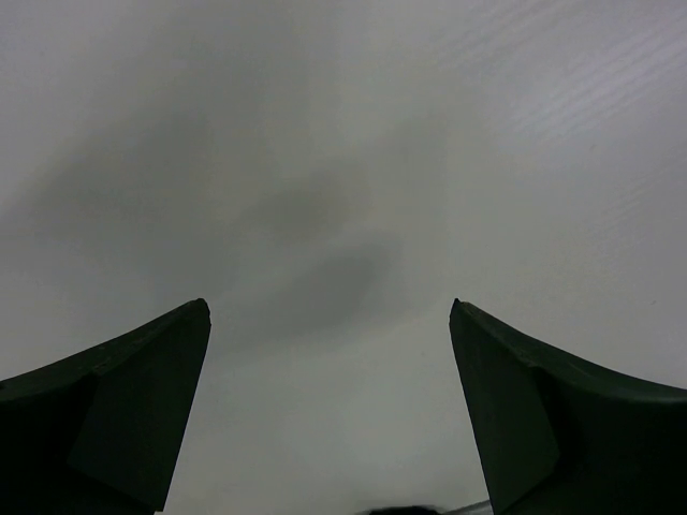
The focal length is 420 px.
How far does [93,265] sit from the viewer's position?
0.203 meters

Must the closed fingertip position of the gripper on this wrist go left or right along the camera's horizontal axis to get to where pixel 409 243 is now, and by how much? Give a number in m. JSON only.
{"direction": "right", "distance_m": 0.036}

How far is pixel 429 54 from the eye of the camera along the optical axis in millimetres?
155

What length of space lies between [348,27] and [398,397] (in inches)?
8.06

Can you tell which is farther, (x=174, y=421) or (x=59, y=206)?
(x=59, y=206)

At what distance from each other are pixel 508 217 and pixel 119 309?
7.88 inches

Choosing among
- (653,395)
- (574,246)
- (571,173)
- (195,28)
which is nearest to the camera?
(653,395)

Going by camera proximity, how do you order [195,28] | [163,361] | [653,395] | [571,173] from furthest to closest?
1. [571,173]
2. [195,28]
3. [163,361]
4. [653,395]

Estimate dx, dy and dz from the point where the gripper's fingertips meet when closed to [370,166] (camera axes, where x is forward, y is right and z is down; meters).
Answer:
(0.030, 0.017, -0.057)

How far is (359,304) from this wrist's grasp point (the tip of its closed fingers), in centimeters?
7.1

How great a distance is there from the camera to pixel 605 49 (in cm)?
15.5

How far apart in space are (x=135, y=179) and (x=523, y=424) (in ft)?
0.565

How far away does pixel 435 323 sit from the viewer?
0.747 feet

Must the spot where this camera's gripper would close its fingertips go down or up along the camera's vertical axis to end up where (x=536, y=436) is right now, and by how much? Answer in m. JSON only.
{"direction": "down", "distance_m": 0.017}

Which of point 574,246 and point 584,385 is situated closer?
point 584,385

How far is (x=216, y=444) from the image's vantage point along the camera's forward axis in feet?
0.933

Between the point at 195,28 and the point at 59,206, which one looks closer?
the point at 195,28

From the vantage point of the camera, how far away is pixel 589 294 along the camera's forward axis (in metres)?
0.219

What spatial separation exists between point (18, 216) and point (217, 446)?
0.613ft

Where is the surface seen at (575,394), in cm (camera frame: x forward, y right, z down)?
(6.9, 3.8, 2.2)

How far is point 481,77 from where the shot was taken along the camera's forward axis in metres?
0.160

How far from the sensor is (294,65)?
0.157 meters

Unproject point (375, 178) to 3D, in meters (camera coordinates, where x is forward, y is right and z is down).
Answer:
(0.182, 0.012, -0.034)

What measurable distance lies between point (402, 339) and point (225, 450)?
15.3 cm

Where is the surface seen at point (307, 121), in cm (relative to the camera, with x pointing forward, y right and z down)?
(16.8, -1.6, -5.5)

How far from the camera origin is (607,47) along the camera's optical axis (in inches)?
6.10

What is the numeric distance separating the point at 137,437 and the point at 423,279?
14.6 centimetres
